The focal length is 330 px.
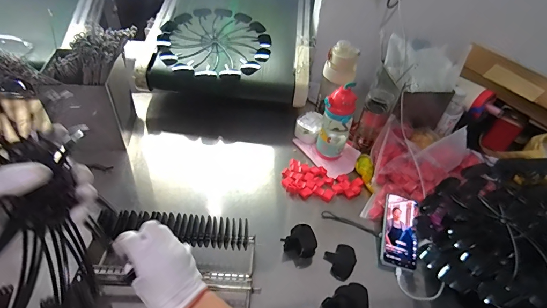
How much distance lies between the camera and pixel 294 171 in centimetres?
85.2

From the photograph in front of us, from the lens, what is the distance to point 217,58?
973 millimetres

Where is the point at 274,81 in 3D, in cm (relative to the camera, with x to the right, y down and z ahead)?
(0.4, -20.5, 94.7)

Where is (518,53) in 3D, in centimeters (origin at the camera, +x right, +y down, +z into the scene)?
(79.6, -32.5, 108.0)

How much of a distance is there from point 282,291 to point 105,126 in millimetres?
737

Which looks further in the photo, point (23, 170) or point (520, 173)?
point (520, 173)

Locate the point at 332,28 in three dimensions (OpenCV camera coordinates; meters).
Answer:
(0.187, -0.399, 1.062)

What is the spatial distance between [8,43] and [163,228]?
2.904ft

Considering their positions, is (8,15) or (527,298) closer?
(527,298)

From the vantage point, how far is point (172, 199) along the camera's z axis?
2.556 feet

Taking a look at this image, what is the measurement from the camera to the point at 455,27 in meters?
1.032

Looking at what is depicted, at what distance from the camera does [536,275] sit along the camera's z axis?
56.4 cm

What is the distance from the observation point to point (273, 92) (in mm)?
949

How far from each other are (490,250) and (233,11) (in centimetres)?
98.6

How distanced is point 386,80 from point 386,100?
0.123 meters

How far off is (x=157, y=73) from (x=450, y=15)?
2.928 ft

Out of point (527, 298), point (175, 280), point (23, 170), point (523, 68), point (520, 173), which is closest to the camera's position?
point (23, 170)

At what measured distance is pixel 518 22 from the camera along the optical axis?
101.8 centimetres

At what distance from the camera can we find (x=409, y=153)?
0.813 metres

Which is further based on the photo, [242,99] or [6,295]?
[242,99]

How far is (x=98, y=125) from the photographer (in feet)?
3.315

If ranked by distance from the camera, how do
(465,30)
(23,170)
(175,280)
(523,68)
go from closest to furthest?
(23,170) < (175,280) < (523,68) < (465,30)

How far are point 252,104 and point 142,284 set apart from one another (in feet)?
2.103
